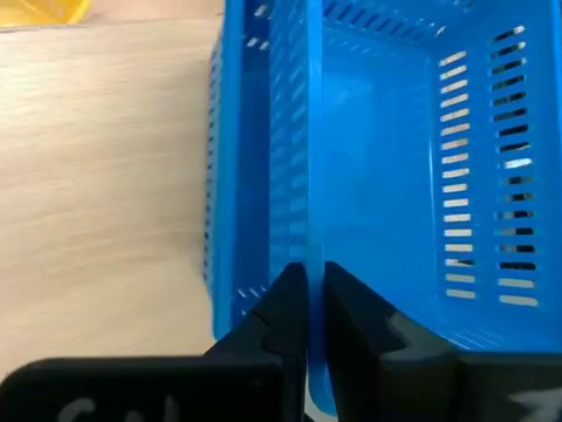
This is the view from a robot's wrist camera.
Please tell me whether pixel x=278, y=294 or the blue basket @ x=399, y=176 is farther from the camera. the blue basket @ x=399, y=176
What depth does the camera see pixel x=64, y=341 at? 176 millimetres
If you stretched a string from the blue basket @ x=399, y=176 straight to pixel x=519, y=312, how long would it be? 85 millimetres
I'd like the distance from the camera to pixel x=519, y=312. 172 millimetres
